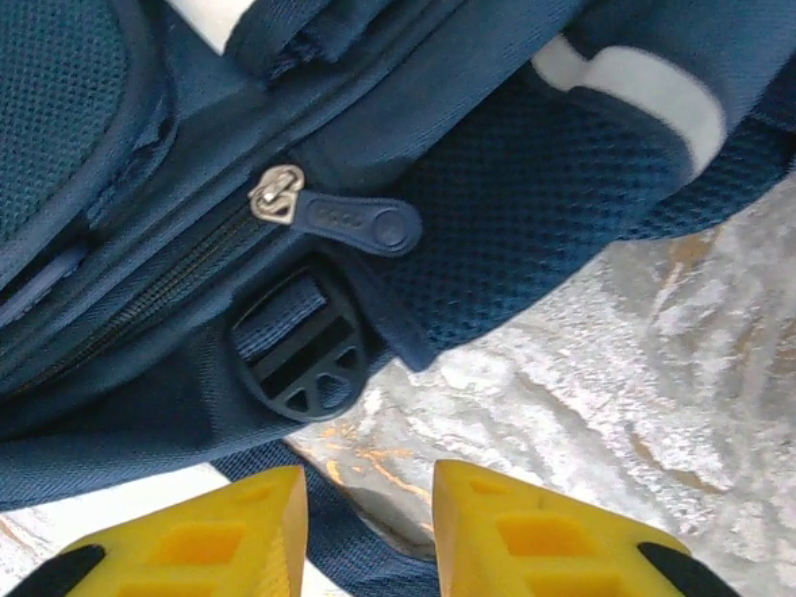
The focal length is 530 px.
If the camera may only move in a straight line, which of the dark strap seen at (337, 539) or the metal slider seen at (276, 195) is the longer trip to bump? the dark strap
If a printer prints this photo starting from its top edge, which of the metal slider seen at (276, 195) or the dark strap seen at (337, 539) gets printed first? the metal slider
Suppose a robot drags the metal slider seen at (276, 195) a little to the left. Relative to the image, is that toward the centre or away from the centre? away from the centre
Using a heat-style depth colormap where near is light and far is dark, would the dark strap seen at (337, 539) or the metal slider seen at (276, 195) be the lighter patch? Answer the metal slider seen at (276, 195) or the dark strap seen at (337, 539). the metal slider
